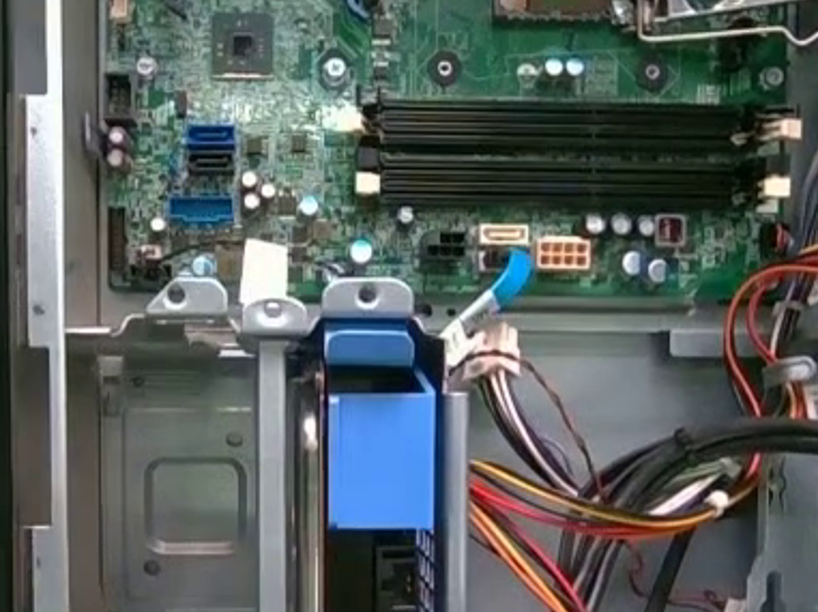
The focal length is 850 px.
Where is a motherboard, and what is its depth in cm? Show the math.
Position in the image: (385, 80)
Endpoints: (104, 91), (785, 95)
Size in pixels = sqrt((785 - 104)**2 + (95 - 91)**2) = 681 px
Actual size ~ 24.3 cm
Depth = focal length * actual size / size in pixels = 850 * 24.3 / 681 = 30.3 cm
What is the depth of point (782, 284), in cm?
30.2
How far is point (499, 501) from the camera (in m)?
0.260
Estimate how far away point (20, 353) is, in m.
0.149
